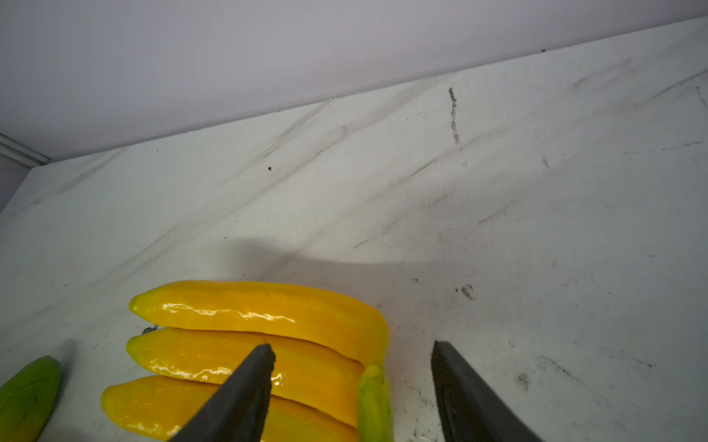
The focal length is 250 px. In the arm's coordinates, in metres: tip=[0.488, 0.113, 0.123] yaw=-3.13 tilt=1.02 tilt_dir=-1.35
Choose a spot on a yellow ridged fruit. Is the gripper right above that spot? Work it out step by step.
Yellow ridged fruit: at (313, 315)
Spot straight below the gripper: (392, 360)
Error right in the picture ≈ -0.040 m
Error up in the picture ≈ 0.023 m
Picture right, in the arm's axes = (cos(yaw), sin(yaw)) = (cos(-3.13), sin(-3.13)) = (-1.000, -0.012)
Picture up, in the arm's axes = (-sin(yaw), cos(yaw)) = (0.012, -1.000)
Move = error right × picture right + error up × picture up = -0.040 × (-1.000, -0.012) + 0.023 × (0.012, -1.000) = (0.040, -0.023) m
New position = tip + move = (0.488, 0.113) + (0.040, -0.023) = (0.528, 0.090) m
Distance to move = √(0.040² + (-0.023)²) = 0.046 m
Lined up (within 0.02 m)? 0.046 ≥ 0.02, so no
